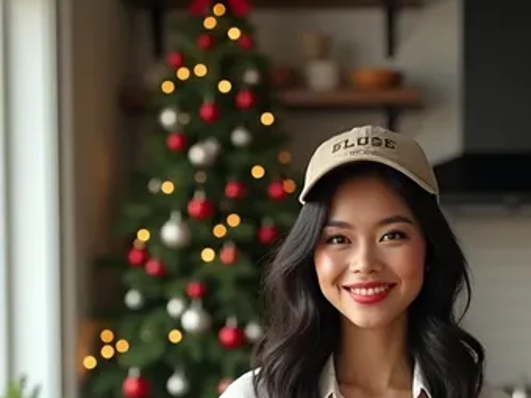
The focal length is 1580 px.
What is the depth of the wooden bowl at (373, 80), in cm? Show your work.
Opposite edges: (349, 79), (402, 78)
True span ≈ 19.6 cm
Span in the image = √((402 - 349)² + (79 - 78)²) = 53 px
Distance from the camera = focal length · true span / span in the image = 1580 · 19.6 / 53 = 584.3 cm
